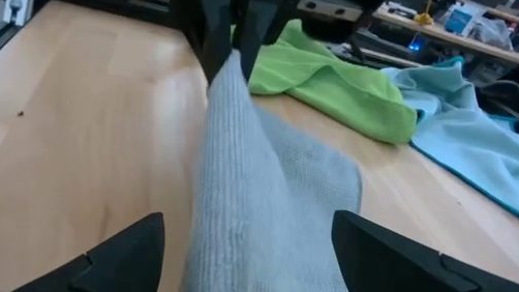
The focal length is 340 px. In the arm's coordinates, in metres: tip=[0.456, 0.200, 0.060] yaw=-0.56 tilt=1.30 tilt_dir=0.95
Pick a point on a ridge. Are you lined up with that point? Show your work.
Ridge: at (230, 186)
Where the gripper would land if lowered vertically: (248, 224)
Error right in the picture ~ -0.007 m
Error up in the picture ~ 0.010 m
Picture right, in the arm's axes = (cos(yaw), sin(yaw)) = (cos(-0.56), sin(-0.56)) = (0.847, -0.531)
Picture up, in the arm's axes = (-sin(yaw), cos(yaw)) = (0.531, 0.847)
Move = error right * picture right + error up * picture up = -0.007 * (0.847, -0.531) + 0.010 * (0.531, 0.847) = (-0.001, 0.012) m
Goal = tip + move = (0.456, 0.200) + (-0.001, 0.012) = (0.455, 0.212) m
Length of the move = sqrt((-0.001)**2 + 0.012**2) = 0.012 m
Lined up (within 0.02 m)? 0.012 < 0.02, so yes
